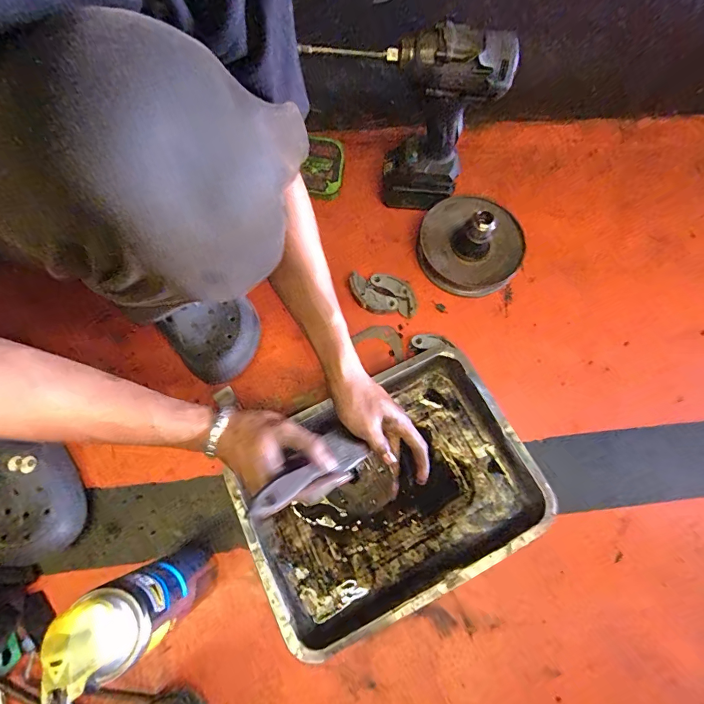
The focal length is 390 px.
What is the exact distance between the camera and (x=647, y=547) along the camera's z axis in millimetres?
507

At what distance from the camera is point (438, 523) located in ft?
1.626

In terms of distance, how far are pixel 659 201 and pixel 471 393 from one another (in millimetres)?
529

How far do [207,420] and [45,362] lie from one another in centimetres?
14.5

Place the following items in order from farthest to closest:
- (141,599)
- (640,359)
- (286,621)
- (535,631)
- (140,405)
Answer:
(640,359) > (535,631) > (286,621) > (140,405) > (141,599)

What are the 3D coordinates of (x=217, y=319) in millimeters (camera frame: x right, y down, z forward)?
(-181, -43, 528)

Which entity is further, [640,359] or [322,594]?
[640,359]

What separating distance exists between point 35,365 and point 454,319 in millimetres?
508

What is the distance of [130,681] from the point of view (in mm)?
433

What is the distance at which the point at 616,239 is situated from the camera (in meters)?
0.732

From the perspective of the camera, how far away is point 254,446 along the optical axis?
364 millimetres

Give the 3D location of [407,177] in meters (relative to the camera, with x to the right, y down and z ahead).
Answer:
(0.086, -0.268, 0.602)

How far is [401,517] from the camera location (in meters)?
0.503

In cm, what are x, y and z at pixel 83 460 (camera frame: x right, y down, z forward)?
(-34.9, 14.1, 51.0)

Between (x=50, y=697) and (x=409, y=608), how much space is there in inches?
12.73

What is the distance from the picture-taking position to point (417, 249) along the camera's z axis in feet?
2.048

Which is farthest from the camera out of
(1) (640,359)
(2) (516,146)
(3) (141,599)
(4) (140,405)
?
(2) (516,146)

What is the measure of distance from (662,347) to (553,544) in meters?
0.385

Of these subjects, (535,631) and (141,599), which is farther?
(535,631)

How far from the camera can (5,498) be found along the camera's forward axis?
0.445 m

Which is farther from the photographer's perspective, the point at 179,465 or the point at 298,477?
the point at 179,465

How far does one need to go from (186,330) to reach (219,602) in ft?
1.110

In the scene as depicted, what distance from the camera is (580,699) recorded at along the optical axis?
1.474 feet
